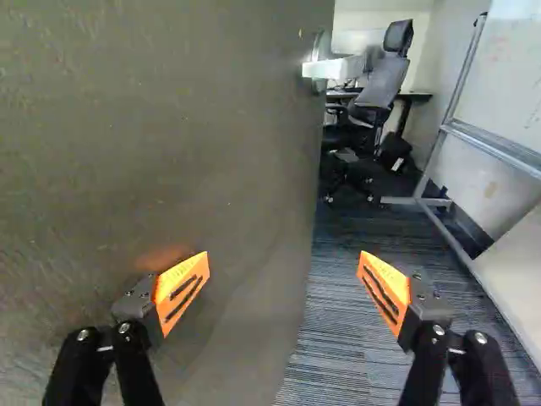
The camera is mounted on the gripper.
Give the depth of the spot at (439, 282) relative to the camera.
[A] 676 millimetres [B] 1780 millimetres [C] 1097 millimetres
C

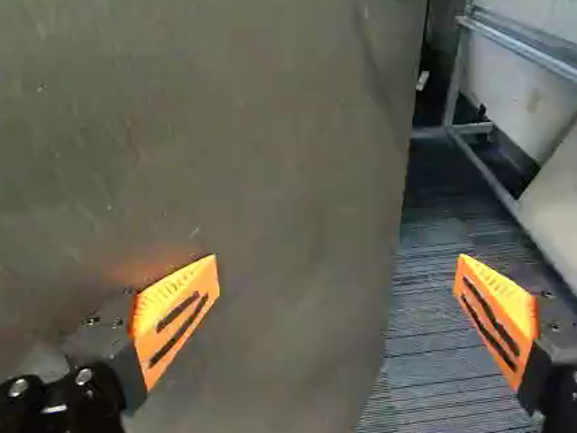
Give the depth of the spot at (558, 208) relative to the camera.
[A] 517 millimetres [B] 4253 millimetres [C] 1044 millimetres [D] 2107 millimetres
C

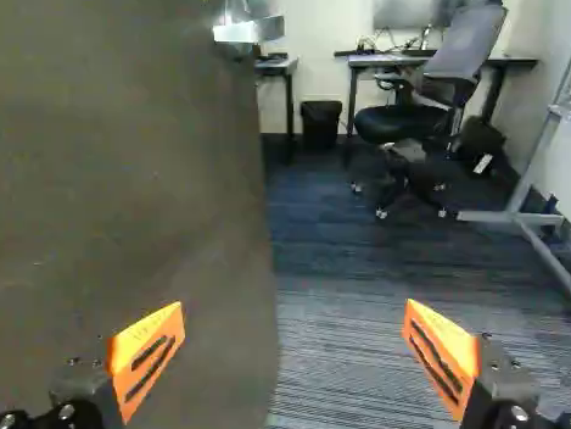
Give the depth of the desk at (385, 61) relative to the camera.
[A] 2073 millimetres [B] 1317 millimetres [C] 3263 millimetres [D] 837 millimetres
A

